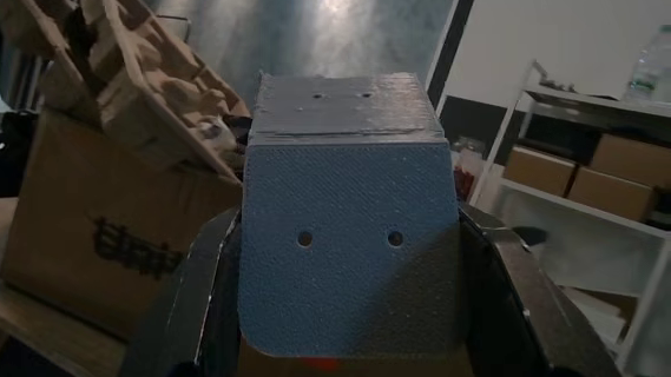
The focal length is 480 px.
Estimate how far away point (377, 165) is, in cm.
9.9
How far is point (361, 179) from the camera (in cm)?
9.8
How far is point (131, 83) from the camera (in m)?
0.388
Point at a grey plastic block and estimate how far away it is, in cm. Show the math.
Position in the image: (353, 268)
Opposite edges: (241, 218), (456, 214)
Span in pixels = sqrt((456 - 241)^2 + (218 - 214)^2) = 215 px
Physical span ≈ 4.3 cm
Distance from the camera = focal length * physical span / span in pixels = 480 * 4.3 / 215 = 9.6 cm
